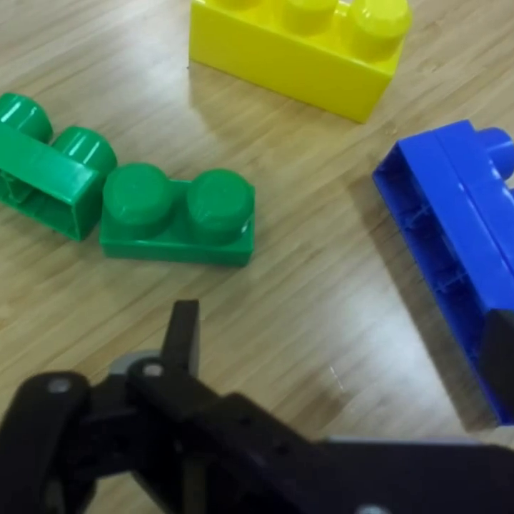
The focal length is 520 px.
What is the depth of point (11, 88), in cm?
24.2
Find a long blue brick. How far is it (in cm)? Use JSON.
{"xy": [472, 235], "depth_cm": 21.0}
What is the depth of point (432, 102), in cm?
27.1
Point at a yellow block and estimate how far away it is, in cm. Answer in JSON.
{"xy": [286, 57], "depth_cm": 23.6}
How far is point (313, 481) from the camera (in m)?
0.075
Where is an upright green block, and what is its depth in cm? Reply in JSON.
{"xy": [179, 245], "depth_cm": 20.7}
